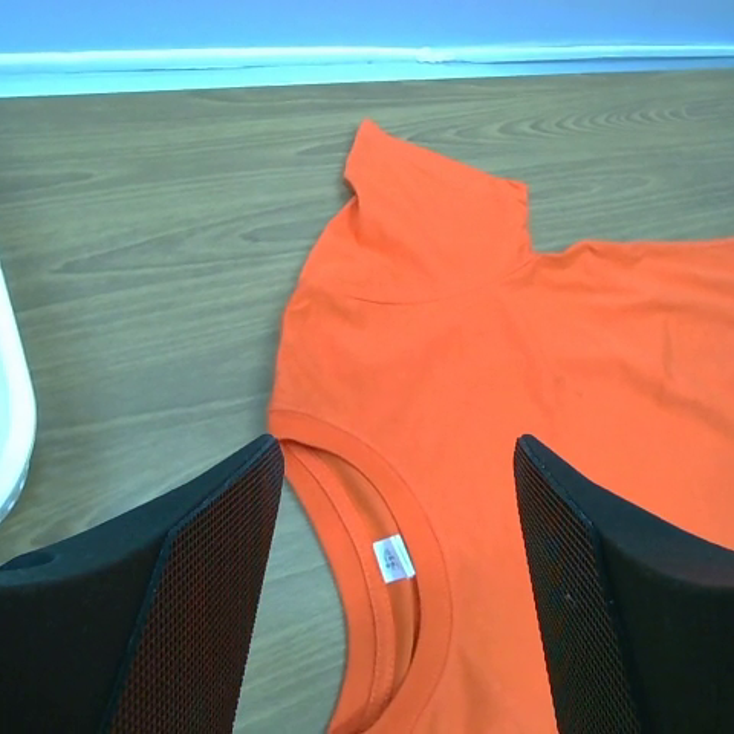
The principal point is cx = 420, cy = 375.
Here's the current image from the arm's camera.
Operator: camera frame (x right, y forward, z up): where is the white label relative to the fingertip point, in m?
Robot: (-0.013, 0.220, -0.091)
